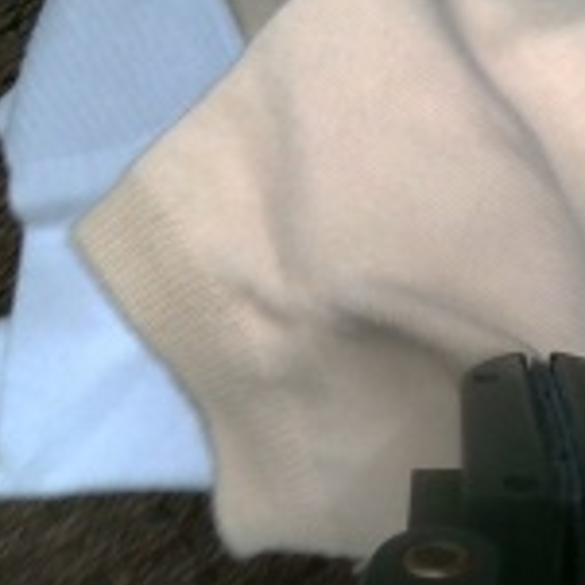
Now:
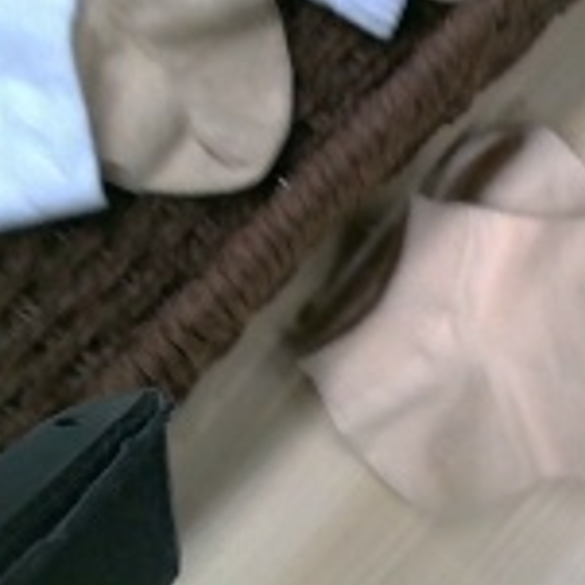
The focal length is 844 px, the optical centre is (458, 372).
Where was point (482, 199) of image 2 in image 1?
out of view
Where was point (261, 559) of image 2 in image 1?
out of view
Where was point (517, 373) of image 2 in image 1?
out of view
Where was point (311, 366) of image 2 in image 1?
out of view
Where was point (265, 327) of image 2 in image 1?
out of view
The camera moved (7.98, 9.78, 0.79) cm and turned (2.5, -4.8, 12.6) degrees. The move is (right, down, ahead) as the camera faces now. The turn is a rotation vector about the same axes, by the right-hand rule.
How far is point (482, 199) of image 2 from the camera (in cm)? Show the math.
Same point in image 1: out of view, so can't triangulate
Estimated depth ~ 26.4 cm
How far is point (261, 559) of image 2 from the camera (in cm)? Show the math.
Same point in image 1: out of view, so can't triangulate
Estimated depth ~ 26.2 cm
